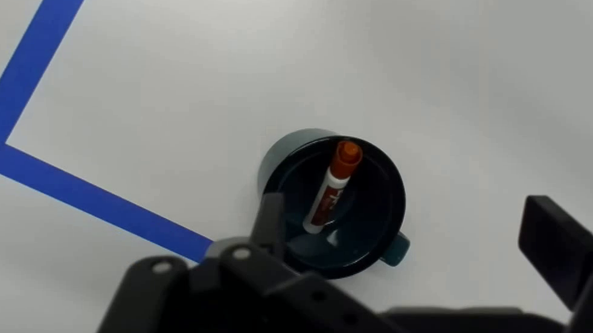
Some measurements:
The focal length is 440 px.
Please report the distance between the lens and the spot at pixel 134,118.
approx. 0.363 metres
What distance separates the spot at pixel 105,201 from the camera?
approx. 0.374 metres
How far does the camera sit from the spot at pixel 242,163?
approx. 0.383 metres
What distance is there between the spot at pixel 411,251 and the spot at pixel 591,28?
approx. 0.270 metres
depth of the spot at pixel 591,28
approx. 0.402 metres
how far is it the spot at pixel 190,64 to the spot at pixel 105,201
approx. 0.133 metres
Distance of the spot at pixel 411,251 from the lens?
approx. 0.423 metres
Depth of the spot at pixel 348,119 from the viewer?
approx. 0.387 metres
